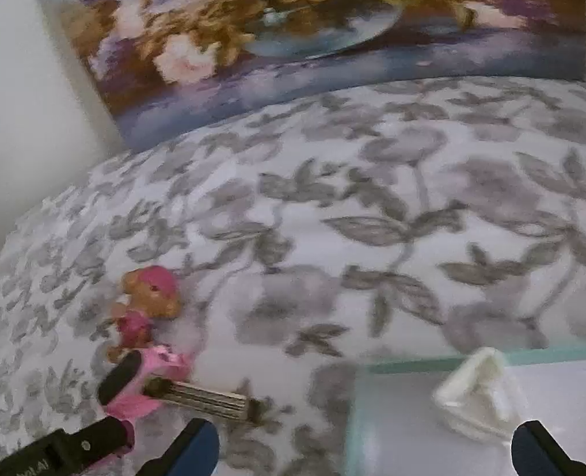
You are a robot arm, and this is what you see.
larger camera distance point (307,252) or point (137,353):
point (307,252)
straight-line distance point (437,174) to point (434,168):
0.7 cm
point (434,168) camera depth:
25.4 cm
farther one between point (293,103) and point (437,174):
point (293,103)
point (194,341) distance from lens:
24.0 cm
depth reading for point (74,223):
46.6 cm
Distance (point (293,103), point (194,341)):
28.2 cm
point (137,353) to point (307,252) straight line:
13.1 cm
